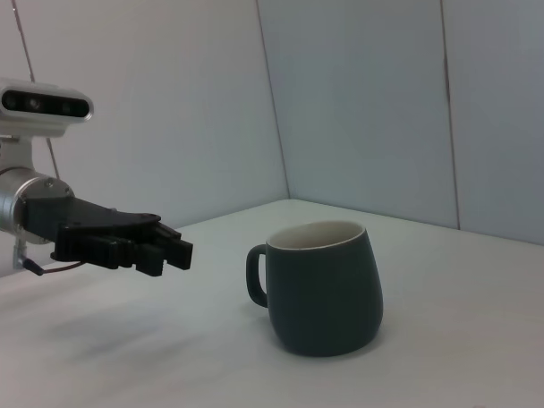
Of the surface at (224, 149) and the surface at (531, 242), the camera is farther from the surface at (224, 149).
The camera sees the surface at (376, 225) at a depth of 75.7 cm.
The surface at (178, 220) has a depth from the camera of 91.8 cm.
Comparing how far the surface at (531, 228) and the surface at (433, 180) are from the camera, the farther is the surface at (433, 180).
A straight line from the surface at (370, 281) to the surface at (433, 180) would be 29.5 cm long.
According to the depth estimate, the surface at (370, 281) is 43.8 cm from the camera.
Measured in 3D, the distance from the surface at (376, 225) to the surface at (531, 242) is 21.6 cm.
